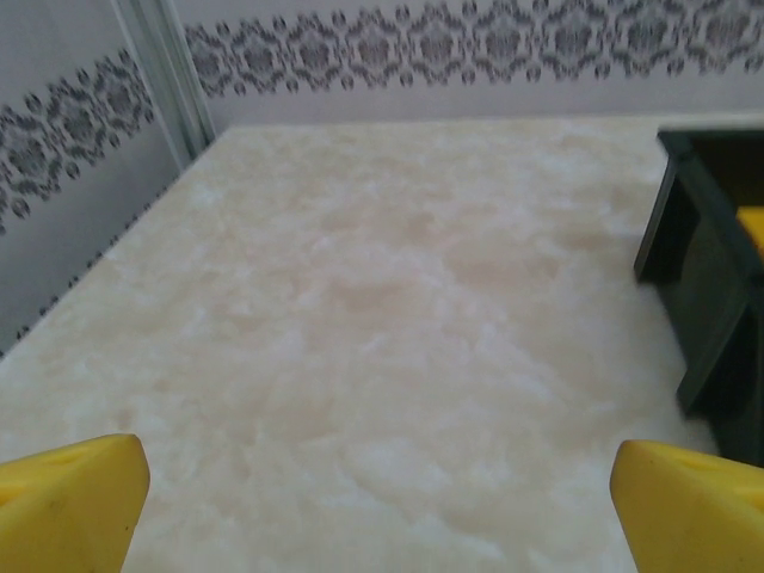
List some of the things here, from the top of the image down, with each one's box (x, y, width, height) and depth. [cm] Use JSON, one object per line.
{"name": "black plastic crate", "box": [635, 130, 129, 336], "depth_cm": 20.2}
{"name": "yellow object", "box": [737, 207, 27, 50], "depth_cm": 25.2}

